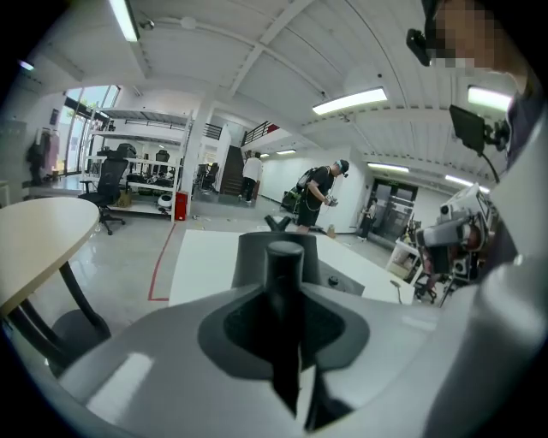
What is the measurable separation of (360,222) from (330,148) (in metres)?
3.146

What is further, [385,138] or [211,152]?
[211,152]

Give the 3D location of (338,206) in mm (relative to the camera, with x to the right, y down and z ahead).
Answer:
(1852, -376, 3656)

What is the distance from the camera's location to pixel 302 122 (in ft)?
9.479

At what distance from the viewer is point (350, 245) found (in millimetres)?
3335

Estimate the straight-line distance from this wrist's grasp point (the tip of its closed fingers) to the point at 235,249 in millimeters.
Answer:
346

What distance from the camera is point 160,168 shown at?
3.015 meters

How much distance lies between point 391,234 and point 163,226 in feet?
21.759

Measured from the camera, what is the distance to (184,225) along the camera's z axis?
6.522 feet

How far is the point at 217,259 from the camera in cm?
33.9

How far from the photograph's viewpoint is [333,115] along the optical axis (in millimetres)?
2198

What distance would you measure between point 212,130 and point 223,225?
688.4 cm

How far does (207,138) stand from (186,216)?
6.237 meters

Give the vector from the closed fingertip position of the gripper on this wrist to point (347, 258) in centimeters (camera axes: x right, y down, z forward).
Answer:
(32.9, 13.8, 45.2)

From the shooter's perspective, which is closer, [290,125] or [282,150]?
[290,125]

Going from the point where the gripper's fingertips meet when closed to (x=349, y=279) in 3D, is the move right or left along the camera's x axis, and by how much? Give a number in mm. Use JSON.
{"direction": "right", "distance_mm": 208}

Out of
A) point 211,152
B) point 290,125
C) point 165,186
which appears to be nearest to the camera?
point 165,186

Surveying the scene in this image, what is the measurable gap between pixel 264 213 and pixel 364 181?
3.700m

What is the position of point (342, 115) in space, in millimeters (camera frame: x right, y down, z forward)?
(1338, -2119, 2032)

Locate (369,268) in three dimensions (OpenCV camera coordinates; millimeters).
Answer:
(426, 227, 500)

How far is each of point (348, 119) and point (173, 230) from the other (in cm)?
342.1

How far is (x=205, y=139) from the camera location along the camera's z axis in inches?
238.38

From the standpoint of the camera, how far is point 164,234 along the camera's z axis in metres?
1.558

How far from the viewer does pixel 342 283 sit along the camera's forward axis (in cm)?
31.2

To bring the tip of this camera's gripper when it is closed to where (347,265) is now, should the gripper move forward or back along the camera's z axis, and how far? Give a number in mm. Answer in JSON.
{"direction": "forward", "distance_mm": 382}

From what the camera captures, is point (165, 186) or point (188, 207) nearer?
point (165, 186)

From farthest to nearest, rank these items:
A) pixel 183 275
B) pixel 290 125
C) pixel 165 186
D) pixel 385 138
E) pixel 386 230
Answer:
pixel 386 230 → pixel 290 125 → pixel 385 138 → pixel 165 186 → pixel 183 275
